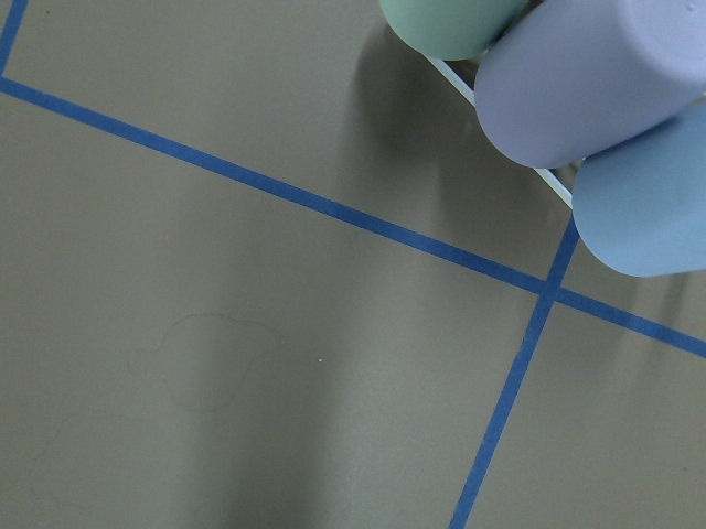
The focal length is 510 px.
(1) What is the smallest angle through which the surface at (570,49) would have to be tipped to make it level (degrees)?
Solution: 70°
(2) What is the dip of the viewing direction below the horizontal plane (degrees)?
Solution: 87°
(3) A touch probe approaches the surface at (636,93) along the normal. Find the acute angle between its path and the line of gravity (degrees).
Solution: 72°
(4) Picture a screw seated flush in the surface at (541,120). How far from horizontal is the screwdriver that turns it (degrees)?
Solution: 14°
